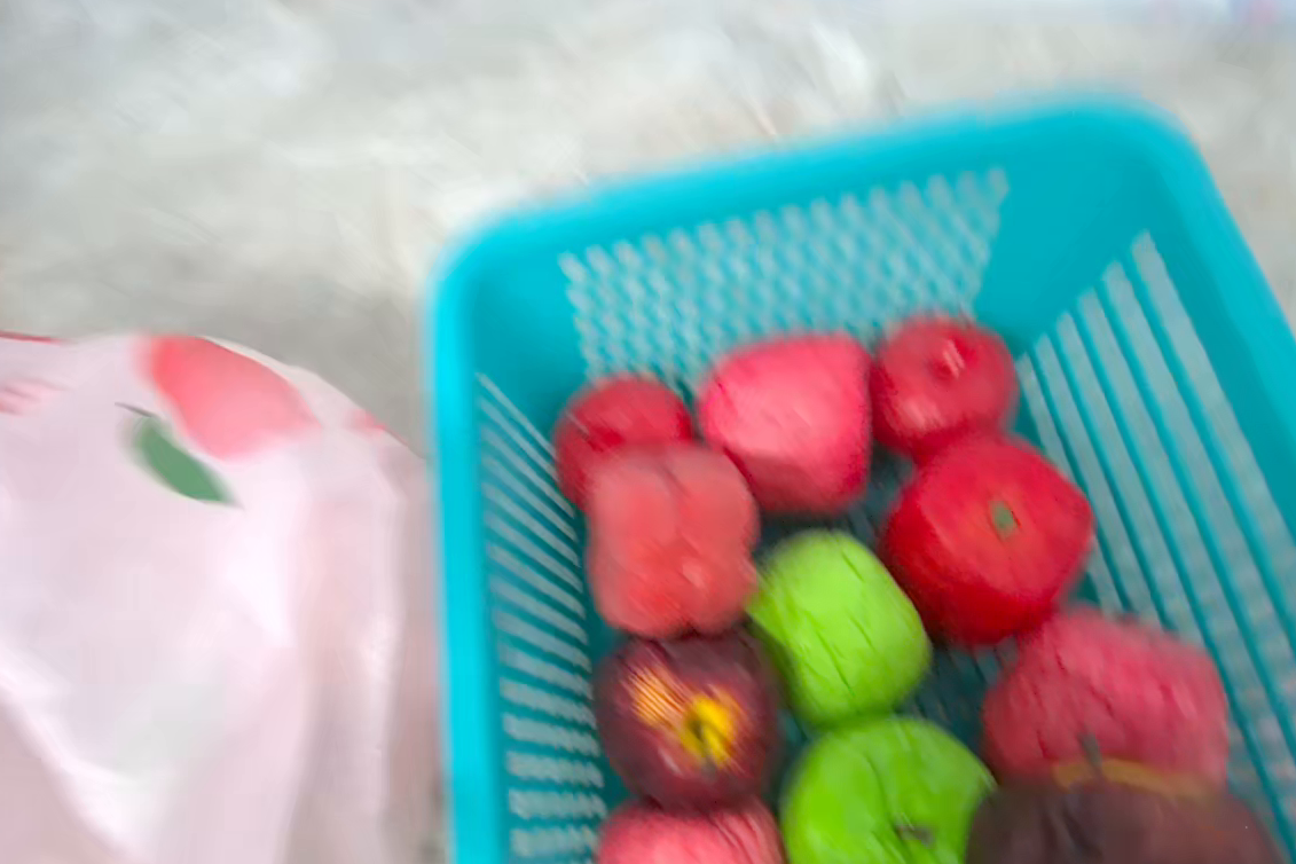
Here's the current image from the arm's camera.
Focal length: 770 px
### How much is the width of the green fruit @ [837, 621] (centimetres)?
~5 cm

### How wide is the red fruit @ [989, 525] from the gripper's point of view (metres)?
~0.07 m

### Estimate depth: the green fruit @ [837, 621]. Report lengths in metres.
~0.26 m

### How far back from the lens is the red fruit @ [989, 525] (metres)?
~0.26 m

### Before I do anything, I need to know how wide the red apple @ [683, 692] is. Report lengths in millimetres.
~58 mm

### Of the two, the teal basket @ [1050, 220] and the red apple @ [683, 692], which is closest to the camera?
the red apple

